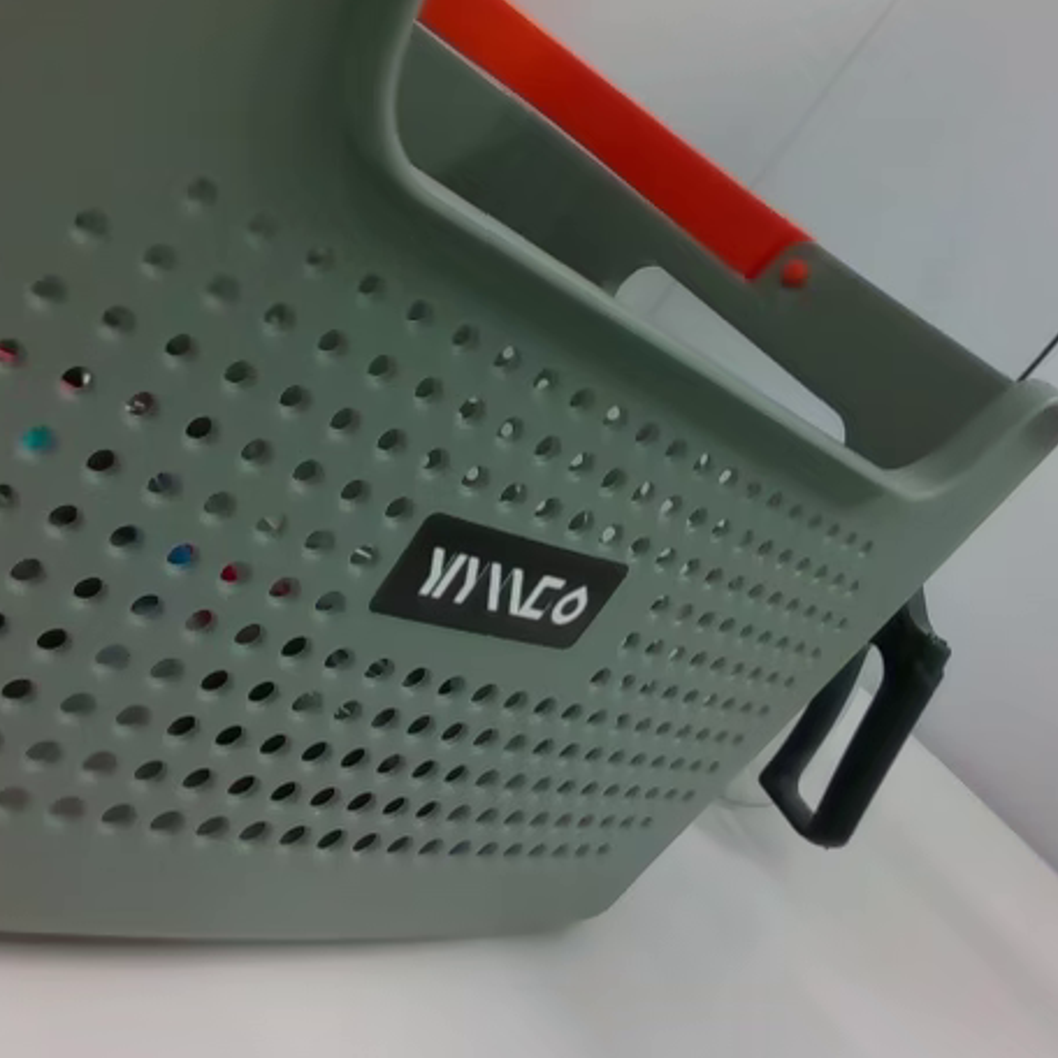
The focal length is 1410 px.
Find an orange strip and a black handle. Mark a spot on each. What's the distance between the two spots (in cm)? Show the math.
Orange strip: pixel (727, 221), depth ≈ 46.9 cm
Black handle: pixel (912, 650), depth ≈ 52.1 cm
Gap across the image ≈ 16.6 cm
Depth gap = 52.1 - 46.9 = 5.2 cm
Straight-line distance = √(gap across the image² + depth gap²) = √(16.6² + 5.2²) = 17.4 cm
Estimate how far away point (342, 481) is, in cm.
21.9
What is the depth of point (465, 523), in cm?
23.9
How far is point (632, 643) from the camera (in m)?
0.297
